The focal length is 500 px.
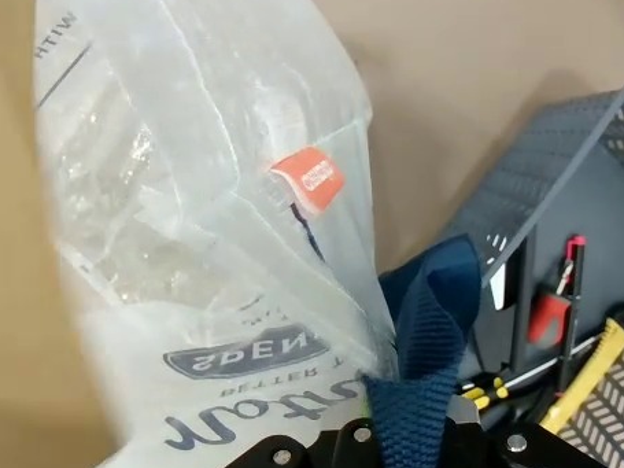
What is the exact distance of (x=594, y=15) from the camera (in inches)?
13.08

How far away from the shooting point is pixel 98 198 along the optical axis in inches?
14.30

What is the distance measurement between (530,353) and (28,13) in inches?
19.37

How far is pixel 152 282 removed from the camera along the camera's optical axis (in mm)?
365

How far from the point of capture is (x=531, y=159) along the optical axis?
288 millimetres

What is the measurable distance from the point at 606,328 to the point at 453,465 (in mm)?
356

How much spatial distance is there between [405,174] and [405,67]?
0.262 feet

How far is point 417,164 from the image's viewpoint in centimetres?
36.1

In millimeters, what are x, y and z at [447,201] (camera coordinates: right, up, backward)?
(103, 25, -367)

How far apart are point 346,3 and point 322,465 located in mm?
322

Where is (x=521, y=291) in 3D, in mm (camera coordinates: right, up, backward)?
(156, -42, -347)

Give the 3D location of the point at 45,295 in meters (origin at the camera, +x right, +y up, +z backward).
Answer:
(-0.229, -0.051, -0.384)

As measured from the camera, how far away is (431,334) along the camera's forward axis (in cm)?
12.7

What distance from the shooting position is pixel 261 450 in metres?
0.099

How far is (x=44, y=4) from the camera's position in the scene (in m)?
0.330

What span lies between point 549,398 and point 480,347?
0.254 feet

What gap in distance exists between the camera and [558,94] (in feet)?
1.141

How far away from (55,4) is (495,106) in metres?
0.354
